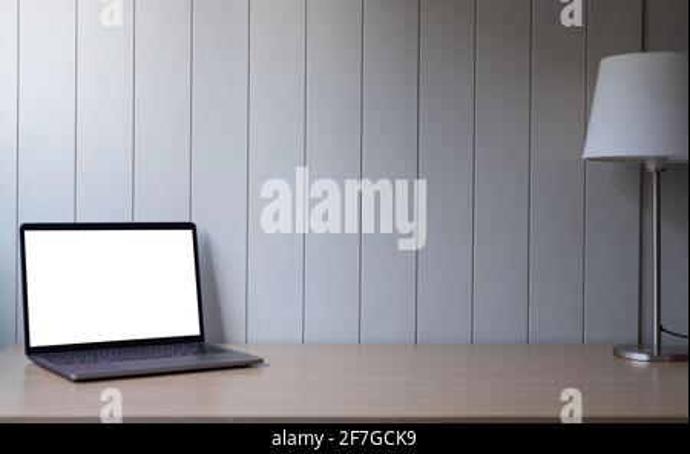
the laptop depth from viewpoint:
214 cm.
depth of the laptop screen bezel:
216 cm.
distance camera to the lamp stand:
214 cm.
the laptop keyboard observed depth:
207 cm.
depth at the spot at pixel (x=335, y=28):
227 cm.
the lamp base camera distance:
211 cm.
